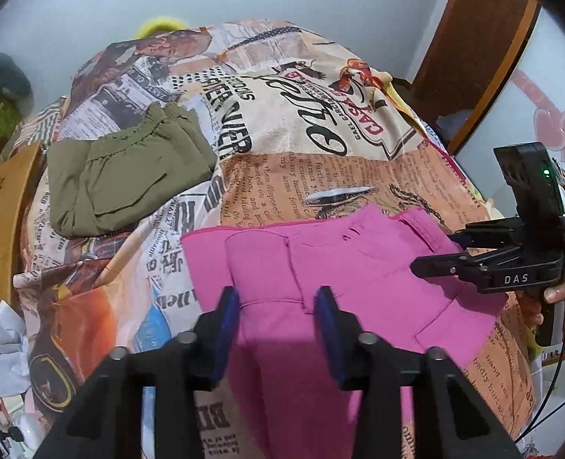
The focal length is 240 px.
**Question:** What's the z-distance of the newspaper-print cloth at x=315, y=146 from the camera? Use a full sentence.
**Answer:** The camera is separated from the newspaper-print cloth at x=315, y=146 by 302 mm.

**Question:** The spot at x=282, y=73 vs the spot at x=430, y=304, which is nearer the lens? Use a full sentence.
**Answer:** Of the spot at x=282, y=73 and the spot at x=430, y=304, the shallower in depth is the spot at x=430, y=304.

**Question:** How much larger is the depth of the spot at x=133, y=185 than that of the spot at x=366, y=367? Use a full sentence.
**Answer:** Relative to the camera, the spot at x=133, y=185 is deeper than the spot at x=366, y=367 by 200 mm.

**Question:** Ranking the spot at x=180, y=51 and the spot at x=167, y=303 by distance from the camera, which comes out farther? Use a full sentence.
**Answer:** Given the spot at x=180, y=51 and the spot at x=167, y=303, the farther one from the lens is the spot at x=180, y=51.

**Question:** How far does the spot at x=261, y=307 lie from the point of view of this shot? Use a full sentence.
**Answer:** The distance between the lens and the spot at x=261, y=307 is 117 mm.

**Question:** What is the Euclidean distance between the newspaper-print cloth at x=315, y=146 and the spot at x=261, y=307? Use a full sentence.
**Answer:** The actual distance between the newspaper-print cloth at x=315, y=146 and the spot at x=261, y=307 is close to 244 mm.

